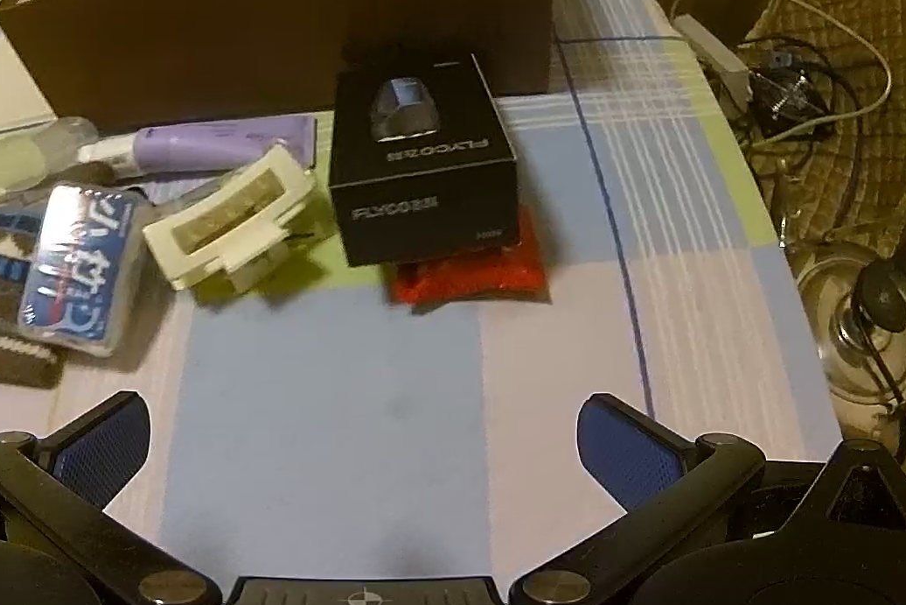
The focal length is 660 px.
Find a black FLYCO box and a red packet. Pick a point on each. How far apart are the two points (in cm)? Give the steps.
Black FLYCO box: pixel (422, 171), depth: about 26.8 cm
Red packet: pixel (470, 275), depth: about 30.2 cm
Gap across the image: about 5.1 cm
Depth gap = 30.2 - 26.8 = 3.4 cm
Distance = sqrt(gap across the image^2 + depth gap^2) = sqrt(5.1^2 + 3.4^2) = 6.1 cm
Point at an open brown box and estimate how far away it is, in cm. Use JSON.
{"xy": [277, 20], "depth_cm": 35.5}
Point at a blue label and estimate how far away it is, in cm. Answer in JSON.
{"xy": [77, 275], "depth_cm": 31.1}
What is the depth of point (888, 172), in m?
0.592
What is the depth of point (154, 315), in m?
0.341
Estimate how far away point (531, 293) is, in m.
0.310
